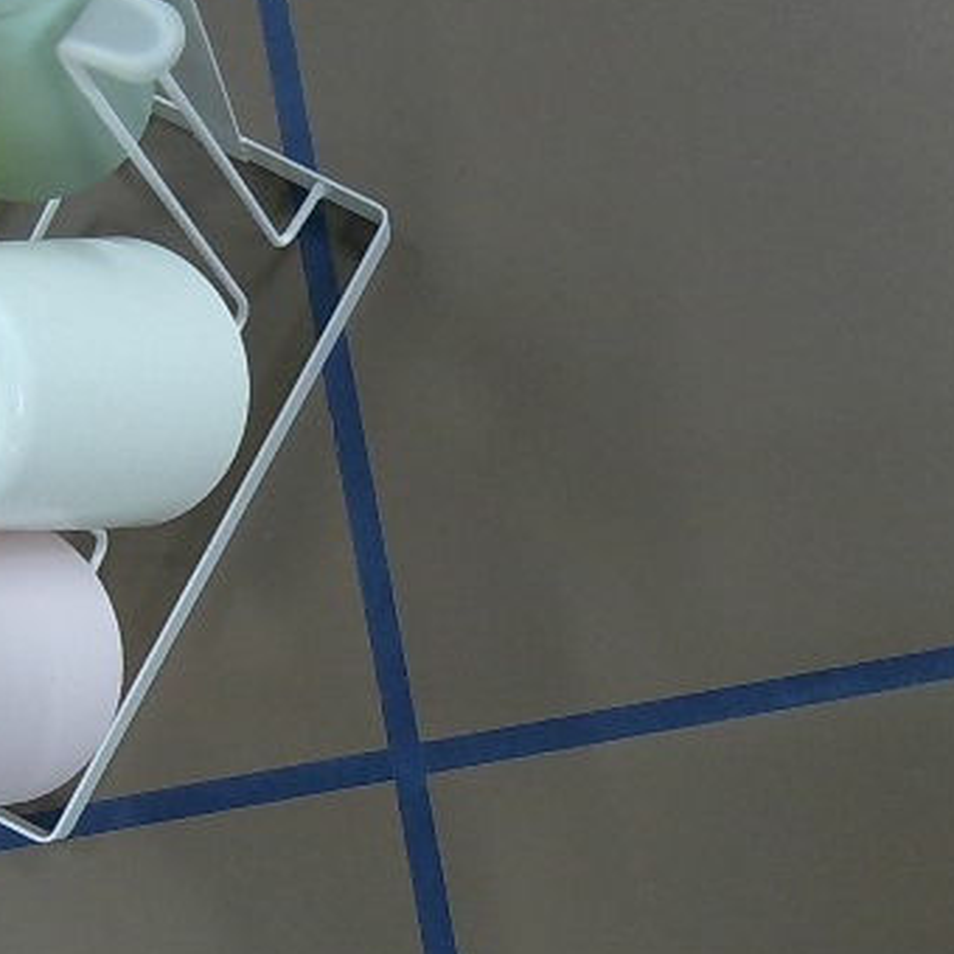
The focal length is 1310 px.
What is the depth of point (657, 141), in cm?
43.0
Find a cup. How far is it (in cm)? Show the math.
Location: (12, 383)
Opposite edges: (26, 242), (26, 526)
Size in the image = 526 - 242 = 284 px
Actual size ≈ 6.2 cm
Depth = focal length × actual size / size in the image = 1310 × 6.2 / 284 = 28.6 cm
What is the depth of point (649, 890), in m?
0.40
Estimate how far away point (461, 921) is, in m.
0.40
